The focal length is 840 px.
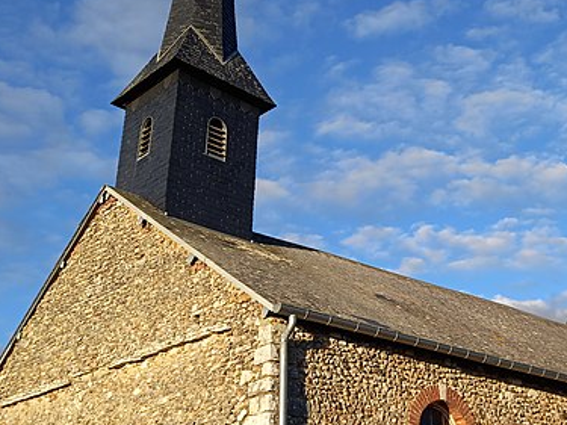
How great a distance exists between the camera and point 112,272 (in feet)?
50.0

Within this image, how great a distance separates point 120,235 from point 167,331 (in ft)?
8.80

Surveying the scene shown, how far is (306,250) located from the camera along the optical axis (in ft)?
58.8

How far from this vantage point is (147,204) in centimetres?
1552

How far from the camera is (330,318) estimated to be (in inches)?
456

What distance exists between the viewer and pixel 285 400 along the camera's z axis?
10857 millimetres

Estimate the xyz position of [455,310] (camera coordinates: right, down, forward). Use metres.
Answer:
(3.59, 2.06, 17.22)

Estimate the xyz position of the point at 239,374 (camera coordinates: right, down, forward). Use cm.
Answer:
(-59, 223, 1169)

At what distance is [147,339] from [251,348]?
8.98 feet

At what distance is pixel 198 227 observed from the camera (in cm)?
1552

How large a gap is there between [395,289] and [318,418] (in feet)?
20.0

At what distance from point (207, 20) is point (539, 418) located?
10361 millimetres

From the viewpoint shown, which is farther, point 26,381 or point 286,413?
point 26,381

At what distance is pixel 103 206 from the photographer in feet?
52.9

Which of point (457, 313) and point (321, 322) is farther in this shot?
point (457, 313)

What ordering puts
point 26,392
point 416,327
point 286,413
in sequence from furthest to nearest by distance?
point 26,392 > point 416,327 > point 286,413

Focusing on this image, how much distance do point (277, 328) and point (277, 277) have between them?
80.0 inches

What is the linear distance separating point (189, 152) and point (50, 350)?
4.44m

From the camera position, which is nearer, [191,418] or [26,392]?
[191,418]

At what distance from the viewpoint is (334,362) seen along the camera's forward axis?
11705 millimetres

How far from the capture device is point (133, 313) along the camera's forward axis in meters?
14.3

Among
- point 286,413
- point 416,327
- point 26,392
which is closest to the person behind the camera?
point 286,413

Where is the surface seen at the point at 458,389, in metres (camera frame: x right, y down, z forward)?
(2.78, 2.83, 13.10)
